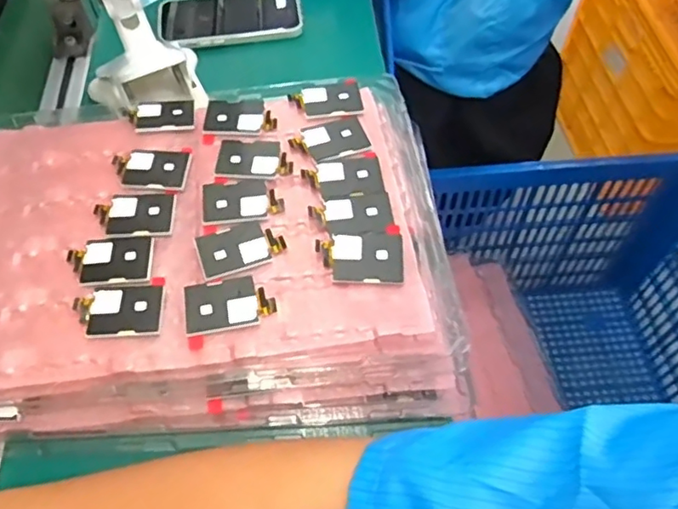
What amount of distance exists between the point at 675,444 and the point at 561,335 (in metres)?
1.098

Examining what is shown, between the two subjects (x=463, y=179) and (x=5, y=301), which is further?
(x=463, y=179)

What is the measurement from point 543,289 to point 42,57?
3.442 ft

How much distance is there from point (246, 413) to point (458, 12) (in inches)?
26.47

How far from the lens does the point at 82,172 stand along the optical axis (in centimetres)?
44.2

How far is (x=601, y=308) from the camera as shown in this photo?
1.294 m

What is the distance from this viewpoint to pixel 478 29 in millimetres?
853

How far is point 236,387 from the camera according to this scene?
14.66 inches

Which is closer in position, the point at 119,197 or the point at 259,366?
the point at 259,366

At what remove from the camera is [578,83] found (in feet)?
4.845

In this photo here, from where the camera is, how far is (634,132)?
1259 millimetres

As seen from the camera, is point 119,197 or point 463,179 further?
point 463,179

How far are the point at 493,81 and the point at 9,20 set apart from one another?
26.24 inches

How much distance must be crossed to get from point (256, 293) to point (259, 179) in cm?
9.7

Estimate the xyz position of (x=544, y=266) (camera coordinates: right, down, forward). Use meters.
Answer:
(0.418, 0.025, 1.239)

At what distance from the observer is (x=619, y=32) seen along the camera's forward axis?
50.85 inches

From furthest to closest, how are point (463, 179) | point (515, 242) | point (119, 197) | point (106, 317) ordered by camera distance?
point (515, 242) > point (463, 179) > point (119, 197) > point (106, 317)

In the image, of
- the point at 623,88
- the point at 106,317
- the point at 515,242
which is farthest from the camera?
the point at 623,88

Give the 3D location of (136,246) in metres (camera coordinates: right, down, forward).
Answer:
(-0.139, -0.006, 0.397)

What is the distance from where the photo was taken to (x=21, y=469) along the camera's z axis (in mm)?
372

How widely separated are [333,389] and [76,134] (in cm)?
28.8

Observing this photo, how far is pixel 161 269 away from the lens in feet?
1.272

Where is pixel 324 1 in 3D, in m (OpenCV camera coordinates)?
(-0.016, -0.277, 0.647)
